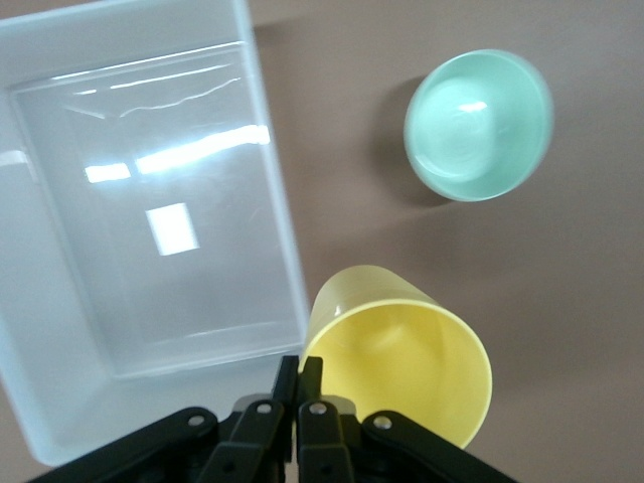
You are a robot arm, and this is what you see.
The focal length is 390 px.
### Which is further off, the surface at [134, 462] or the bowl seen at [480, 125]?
the bowl seen at [480, 125]

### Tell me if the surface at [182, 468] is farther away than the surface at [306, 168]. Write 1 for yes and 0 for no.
0

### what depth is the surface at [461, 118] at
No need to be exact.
36cm

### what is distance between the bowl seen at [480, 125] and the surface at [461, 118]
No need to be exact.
2cm

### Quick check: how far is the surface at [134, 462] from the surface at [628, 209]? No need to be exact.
47cm

